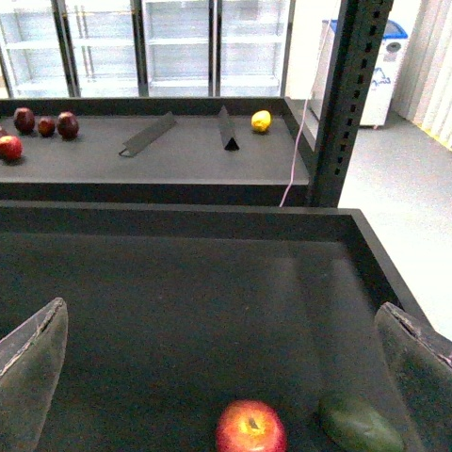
Query: If the apple @ (251, 426) tows the dark green fruit @ (361, 426) behind it, which way is the pair heading in the image, right or left?
[A] right
[B] left
Result: [B] left
Query: In a sideways sweep starting at the far right edge of the camera view, does the gripper line up with the apple @ (251, 426) after or before its current spot?
[A] before
[B] after
Result: [A] before
